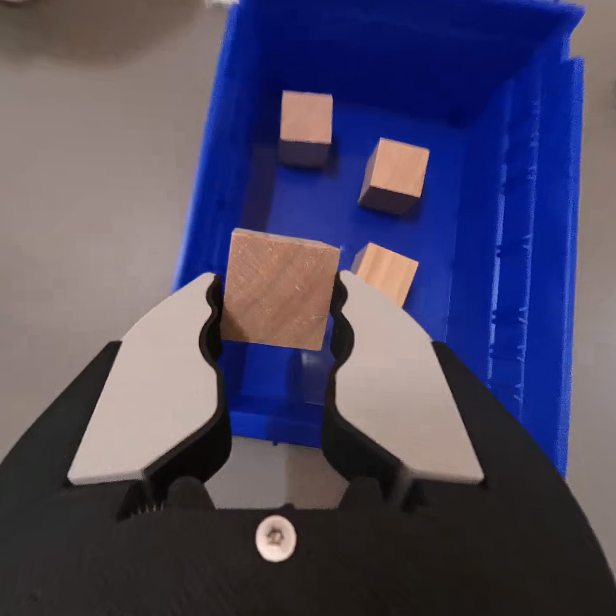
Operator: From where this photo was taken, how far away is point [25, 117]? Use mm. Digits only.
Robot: 268
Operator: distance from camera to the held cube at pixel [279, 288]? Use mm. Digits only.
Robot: 121
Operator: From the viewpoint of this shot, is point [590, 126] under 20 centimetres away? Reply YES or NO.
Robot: NO
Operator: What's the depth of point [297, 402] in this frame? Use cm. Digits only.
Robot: 27.6
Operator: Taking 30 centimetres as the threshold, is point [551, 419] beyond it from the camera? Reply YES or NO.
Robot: NO
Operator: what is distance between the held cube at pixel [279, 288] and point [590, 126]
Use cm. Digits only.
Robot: 41.1
